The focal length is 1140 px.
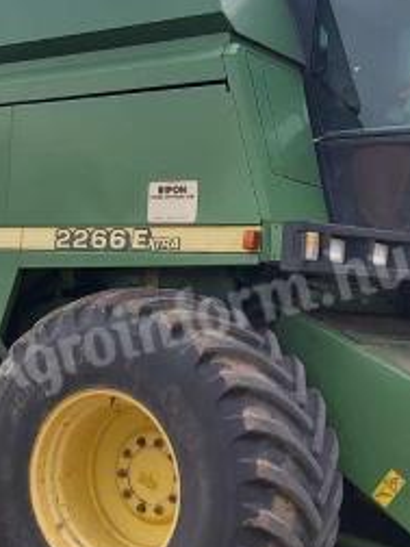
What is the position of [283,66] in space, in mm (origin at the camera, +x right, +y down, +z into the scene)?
(340, -912, 5119)

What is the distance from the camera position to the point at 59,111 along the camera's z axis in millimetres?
5320

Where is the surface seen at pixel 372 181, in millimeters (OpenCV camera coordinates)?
(713, -394, 5007)

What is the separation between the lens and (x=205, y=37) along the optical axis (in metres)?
4.97

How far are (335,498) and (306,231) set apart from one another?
107cm

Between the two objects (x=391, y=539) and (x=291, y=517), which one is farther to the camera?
(x=391, y=539)

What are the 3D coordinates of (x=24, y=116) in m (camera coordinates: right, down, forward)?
(-0.86, -0.76, 5.44)

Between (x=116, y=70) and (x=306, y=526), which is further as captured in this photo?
(x=116, y=70)

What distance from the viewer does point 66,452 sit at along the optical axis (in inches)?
186

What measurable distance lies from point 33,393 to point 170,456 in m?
0.62

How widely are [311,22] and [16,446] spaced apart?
2.30 m

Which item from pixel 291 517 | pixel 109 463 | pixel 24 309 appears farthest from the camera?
pixel 24 309

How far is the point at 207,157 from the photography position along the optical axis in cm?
482

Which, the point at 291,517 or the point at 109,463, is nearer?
the point at 291,517

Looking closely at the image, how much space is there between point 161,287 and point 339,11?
146 centimetres

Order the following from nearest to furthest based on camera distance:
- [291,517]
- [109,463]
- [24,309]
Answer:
1. [291,517]
2. [109,463]
3. [24,309]

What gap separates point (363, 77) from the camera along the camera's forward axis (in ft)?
16.8

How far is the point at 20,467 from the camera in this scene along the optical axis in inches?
183

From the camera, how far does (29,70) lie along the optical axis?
5.53 metres

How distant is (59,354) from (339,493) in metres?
1.25

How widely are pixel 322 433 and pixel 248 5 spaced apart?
193 centimetres

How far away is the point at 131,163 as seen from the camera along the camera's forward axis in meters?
5.05

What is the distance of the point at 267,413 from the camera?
4.13m
